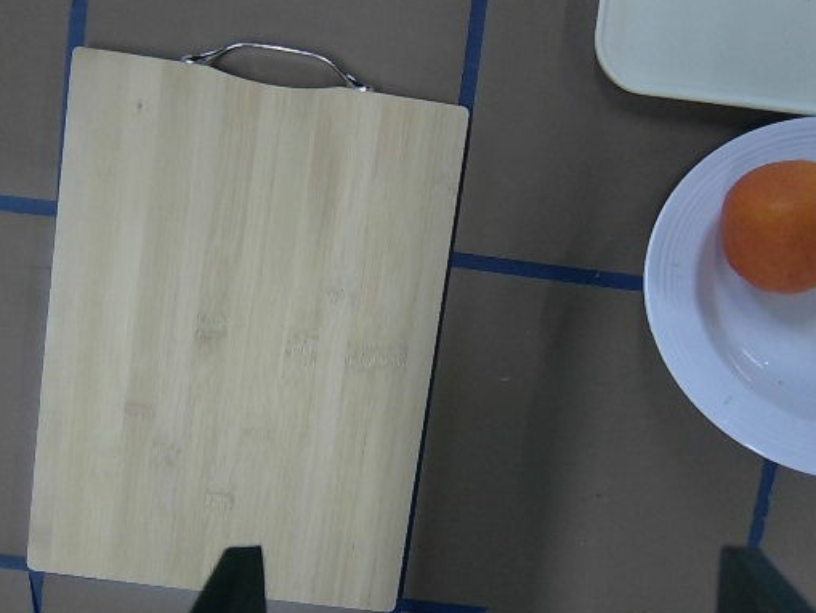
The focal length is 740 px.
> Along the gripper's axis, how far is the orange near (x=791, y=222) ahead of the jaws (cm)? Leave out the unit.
28.3
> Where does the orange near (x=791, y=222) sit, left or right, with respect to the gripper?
right
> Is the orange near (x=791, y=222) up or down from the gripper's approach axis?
up
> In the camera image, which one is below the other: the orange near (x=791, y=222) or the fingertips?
the fingertips
